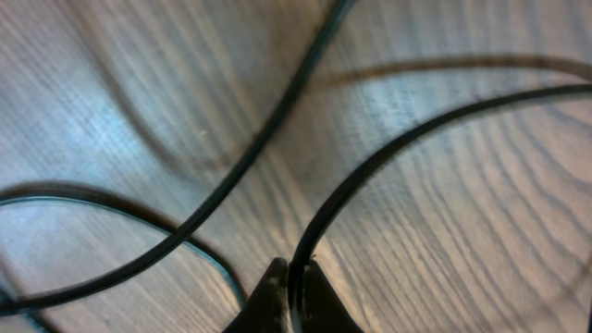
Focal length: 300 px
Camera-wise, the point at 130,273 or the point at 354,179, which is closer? point at 354,179
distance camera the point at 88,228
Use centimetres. 13.6
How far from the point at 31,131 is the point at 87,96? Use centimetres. 2.9
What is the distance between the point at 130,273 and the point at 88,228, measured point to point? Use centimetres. 3.0
